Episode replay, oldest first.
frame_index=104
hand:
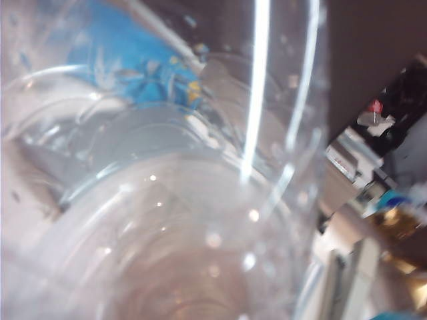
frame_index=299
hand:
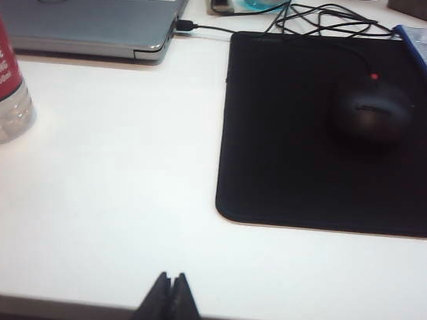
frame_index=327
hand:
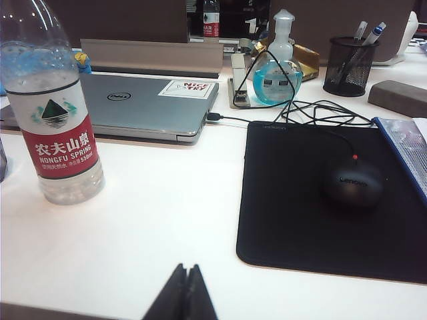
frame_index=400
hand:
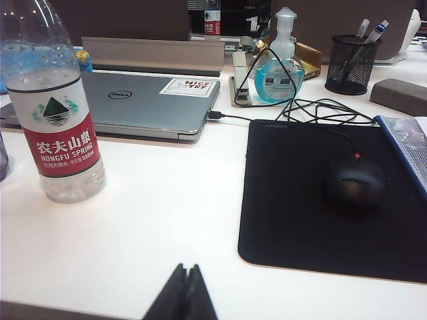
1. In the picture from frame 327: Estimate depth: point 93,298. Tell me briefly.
I'd say 233 millimeters.
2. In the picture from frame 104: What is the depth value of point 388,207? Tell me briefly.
Roughly 620 millimeters from the viewpoint.
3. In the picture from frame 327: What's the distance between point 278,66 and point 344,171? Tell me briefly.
My estimate is 265 millimeters.
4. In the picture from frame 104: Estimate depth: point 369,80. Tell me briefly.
495 millimeters.
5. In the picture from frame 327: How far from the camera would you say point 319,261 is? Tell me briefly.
I'd estimate 260 millimeters.
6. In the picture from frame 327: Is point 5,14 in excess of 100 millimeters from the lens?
Yes.
